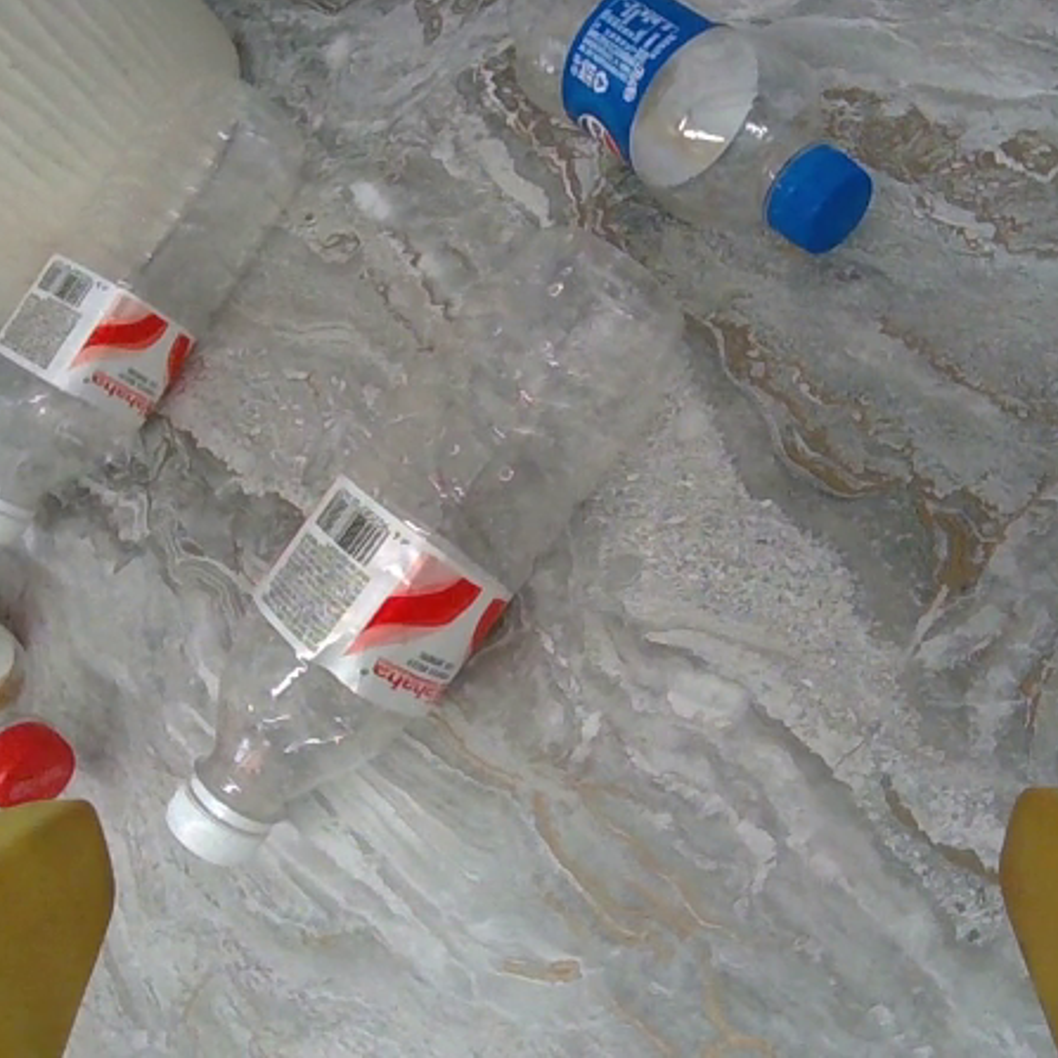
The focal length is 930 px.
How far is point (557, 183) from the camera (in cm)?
38.0
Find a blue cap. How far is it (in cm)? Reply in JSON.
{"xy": [820, 195], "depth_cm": 28.2}
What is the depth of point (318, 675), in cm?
26.8
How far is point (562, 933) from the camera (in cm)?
27.1
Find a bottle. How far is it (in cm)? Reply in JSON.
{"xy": [462, 479], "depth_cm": 27.1}
